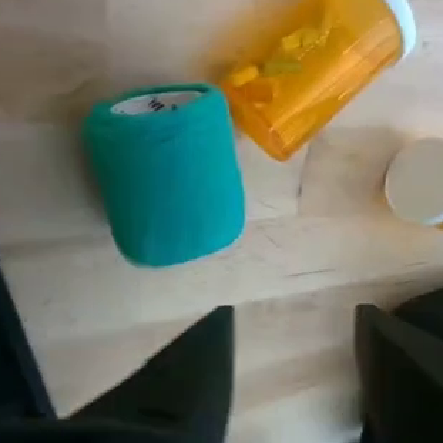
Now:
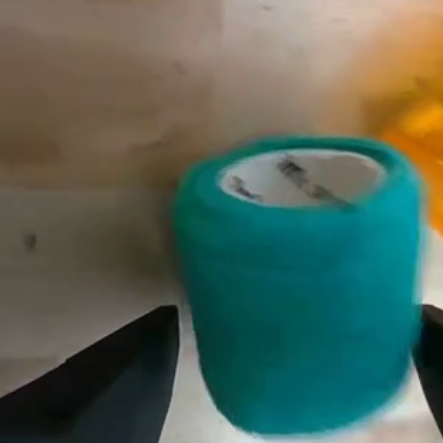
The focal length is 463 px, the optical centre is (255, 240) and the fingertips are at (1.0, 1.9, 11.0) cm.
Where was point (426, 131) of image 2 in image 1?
[243, 82]
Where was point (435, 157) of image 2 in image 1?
[250, 100]
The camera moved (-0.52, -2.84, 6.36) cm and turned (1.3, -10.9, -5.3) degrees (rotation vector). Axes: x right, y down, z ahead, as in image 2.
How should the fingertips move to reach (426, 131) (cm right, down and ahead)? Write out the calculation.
Match in image 1: (243, 82)
Lens distortion: small
Corrected for the turn = (243, 82) rotated by (-1.3, 10.9, 5.3) degrees = (346, 95)
Parallax in x = 346 - 426 = -80 px
Pixels from centre = 346 - 255 = 91 px
Depth = (focal length · move right - pixels from centre · move ahead) / parallax = (463 · (-0.52) - 91 · 6.36) / (-80) = (-240.76 - 578.76) / (-80) = -819.52 / (-80) = 10.2 cm
Right of the camera = (x - centre x) · depth / focal length = (426 - 255) · 10.2 / 463 = 3.8 cm
Down from the camera = (y - centre y) · depth / focal length = (131 - 240) · 10.2 / 463 = -2.4 cm
From the fingertips = (right, down, depth) - fingertips = (3.8, -2.4, 10.2) - (1.0, 1.9, 11.0) = (2.8, -4.3, -0.8) cm
Would the fingertips close on that exact spot? no
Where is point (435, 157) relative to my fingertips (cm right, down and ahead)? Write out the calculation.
Match in image 1: (250, 100)
Lens distortion: small
Corrected for the turn = (250, 100) rotated by (-1.3, 10.9, 5.3) degrees = (351, 113)
Parallax in x = 351 - 435 = -84 px
Pixels from centre = 351 - 255 = 96 px
Depth = (focal length · move right - pixels from centre · move ahead) / parallax = (463 · (-0.52) - 96 · 6.36) / (-84) = (-240.76 - 610.56) / (-84) = -851.32 / (-84) = 10.1 cm
Right of the camera = (x - centre x) · depth / focal length = (435 - 255) · 10.1 / 463 = 3.9 cm
Down from the camera = (y - centre y) · depth / focal length = (157 - 240) · 10.1 / 463 = -1.8 cm
From the fingertips = (right, down, depth) - fingertips = (3.9, -1.8, 10.1) - (1.0, 1.9, 11.0) = (2.9, -3.7, -0.9) cm
Would the fingertips close on that exact spot? no
